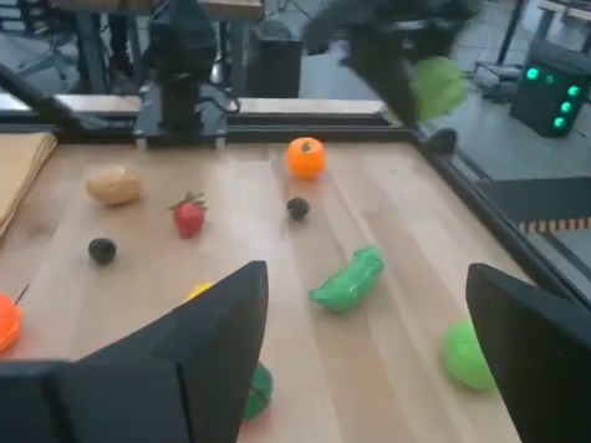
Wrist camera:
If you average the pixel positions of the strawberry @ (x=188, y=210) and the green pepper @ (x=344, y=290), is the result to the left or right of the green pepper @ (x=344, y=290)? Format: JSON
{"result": "left"}
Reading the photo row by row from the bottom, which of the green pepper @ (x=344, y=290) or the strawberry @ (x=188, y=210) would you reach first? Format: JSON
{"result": "the green pepper"}
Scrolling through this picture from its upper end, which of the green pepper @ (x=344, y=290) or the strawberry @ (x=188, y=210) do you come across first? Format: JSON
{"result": "the strawberry"}
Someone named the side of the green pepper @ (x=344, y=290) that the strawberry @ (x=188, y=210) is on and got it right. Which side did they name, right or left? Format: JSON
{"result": "left"}
